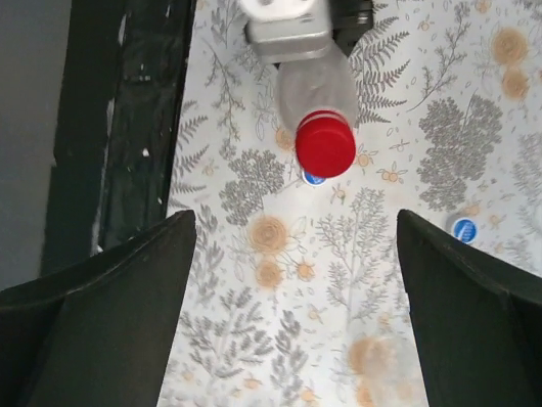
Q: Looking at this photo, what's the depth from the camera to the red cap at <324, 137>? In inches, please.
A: Roughly 7.9 inches.
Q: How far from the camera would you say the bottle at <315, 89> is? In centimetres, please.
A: Around 23.6 centimetres.
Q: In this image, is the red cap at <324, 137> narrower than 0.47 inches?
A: No.
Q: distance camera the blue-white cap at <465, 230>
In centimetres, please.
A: Close to 41.6 centimetres.
